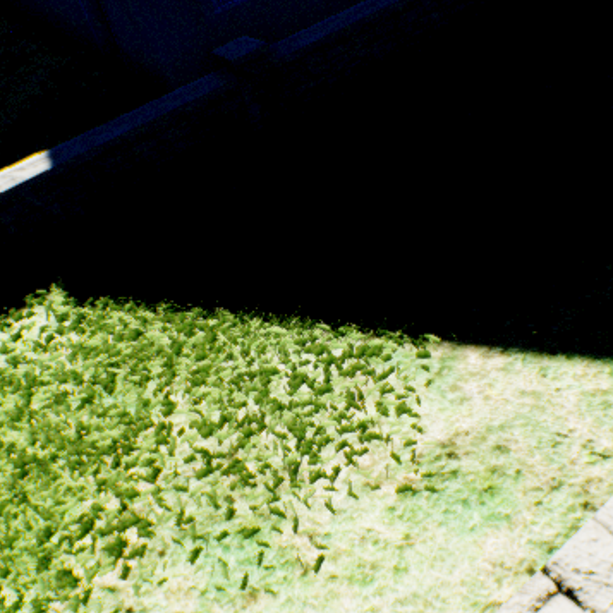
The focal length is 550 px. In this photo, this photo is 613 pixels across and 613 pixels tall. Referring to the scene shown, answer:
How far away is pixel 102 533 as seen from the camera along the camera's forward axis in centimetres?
316

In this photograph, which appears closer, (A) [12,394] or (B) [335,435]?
(B) [335,435]

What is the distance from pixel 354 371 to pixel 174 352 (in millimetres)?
1372

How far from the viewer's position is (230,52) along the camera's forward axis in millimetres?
5605

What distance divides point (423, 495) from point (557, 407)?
0.96m

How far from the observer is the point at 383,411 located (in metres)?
3.36

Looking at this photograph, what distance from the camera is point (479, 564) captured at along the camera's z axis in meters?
2.67

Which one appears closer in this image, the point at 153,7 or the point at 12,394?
the point at 12,394

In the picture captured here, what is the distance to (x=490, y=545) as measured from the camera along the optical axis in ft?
8.93

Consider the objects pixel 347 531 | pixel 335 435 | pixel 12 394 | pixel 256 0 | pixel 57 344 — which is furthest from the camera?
pixel 256 0

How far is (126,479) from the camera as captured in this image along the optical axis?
3.35 meters

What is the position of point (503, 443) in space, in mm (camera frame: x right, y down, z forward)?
(1123, 788, 3098)

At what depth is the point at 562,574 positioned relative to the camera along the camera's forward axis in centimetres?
256

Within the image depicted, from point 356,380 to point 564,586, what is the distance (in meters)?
1.59

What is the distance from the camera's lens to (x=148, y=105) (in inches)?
215

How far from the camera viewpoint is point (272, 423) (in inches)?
138

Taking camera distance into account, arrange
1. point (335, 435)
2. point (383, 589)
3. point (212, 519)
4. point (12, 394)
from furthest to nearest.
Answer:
point (12, 394), point (335, 435), point (212, 519), point (383, 589)

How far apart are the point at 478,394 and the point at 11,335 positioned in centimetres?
378

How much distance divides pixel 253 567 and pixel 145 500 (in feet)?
2.59

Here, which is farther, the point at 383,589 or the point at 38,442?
the point at 38,442

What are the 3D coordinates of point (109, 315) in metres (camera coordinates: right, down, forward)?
(-1.64, 0.08, 4.58)

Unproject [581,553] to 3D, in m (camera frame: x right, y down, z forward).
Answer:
(1.33, 1.20, 2.61)

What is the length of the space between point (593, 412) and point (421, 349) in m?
1.09
